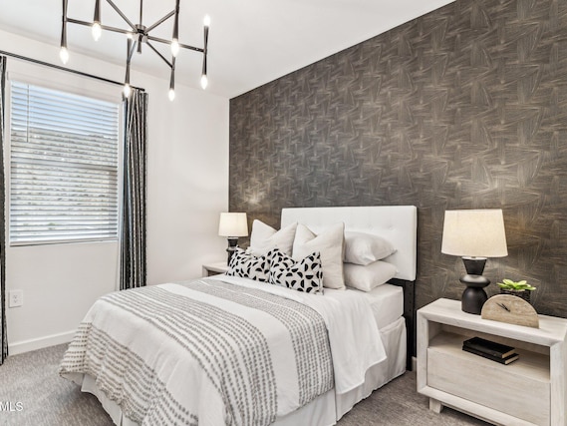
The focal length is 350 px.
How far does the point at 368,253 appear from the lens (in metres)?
2.54

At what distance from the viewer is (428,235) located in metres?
2.66

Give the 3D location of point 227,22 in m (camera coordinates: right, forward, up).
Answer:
(-0.43, 2.72, 1.47)

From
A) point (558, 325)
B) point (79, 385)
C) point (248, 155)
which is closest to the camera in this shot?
point (558, 325)

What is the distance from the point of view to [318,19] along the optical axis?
2719 mm

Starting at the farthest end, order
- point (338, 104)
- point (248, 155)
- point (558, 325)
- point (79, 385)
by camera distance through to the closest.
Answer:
point (248, 155)
point (338, 104)
point (79, 385)
point (558, 325)

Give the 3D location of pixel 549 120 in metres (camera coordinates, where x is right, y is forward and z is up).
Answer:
(1.56, 2.15, 0.55)

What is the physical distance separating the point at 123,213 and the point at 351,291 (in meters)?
2.35

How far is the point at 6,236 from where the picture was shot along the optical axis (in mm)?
2801

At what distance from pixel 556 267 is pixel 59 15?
12.3 ft

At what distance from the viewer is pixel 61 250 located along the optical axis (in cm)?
311

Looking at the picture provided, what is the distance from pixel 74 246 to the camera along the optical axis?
3.19m

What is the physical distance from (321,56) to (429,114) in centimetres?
123

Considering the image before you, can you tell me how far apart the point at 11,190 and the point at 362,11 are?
3.11 metres

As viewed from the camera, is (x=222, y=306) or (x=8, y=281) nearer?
(x=222, y=306)

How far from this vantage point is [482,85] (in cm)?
240

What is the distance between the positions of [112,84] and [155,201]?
1220 millimetres

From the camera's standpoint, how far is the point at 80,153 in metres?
3.24

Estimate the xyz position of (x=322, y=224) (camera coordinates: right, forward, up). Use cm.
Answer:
(35, 323, -11)

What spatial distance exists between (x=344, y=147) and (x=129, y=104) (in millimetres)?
2140

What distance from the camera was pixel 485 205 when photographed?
2.39 metres

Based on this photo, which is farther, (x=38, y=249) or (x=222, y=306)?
(x=38, y=249)

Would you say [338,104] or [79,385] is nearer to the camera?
[79,385]
